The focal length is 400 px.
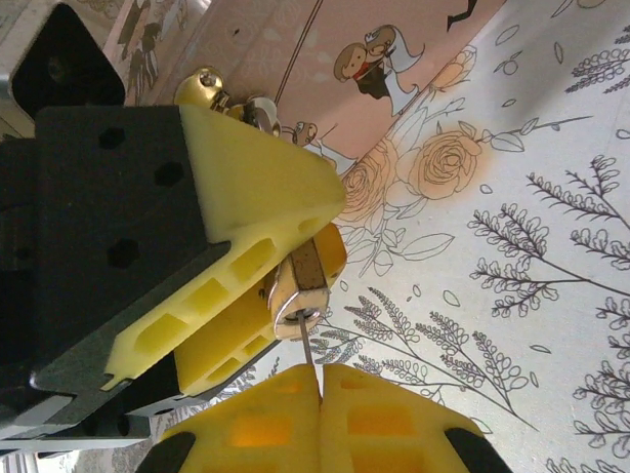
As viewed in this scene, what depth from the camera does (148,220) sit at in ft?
0.214

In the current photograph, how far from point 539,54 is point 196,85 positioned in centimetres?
10.7

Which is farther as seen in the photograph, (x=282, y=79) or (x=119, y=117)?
(x=282, y=79)

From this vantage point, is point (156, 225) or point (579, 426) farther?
point (579, 426)

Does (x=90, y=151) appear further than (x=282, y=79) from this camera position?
No

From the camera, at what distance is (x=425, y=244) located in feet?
0.456

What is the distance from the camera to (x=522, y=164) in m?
0.121

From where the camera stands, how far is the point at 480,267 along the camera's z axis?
0.123 meters

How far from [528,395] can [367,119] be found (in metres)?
0.105

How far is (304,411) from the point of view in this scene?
0.230 feet

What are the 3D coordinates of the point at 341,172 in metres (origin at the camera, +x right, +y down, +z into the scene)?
(0.012, -0.028, 0.176)

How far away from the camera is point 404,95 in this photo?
15.3 centimetres

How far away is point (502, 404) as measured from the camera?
0.354 ft

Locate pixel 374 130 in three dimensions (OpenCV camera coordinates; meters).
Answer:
(0.024, -0.043, 0.162)

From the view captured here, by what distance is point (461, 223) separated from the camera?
13.1cm

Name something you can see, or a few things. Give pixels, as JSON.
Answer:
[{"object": "key", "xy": [305, 342]}]

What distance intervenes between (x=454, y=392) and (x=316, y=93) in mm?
103
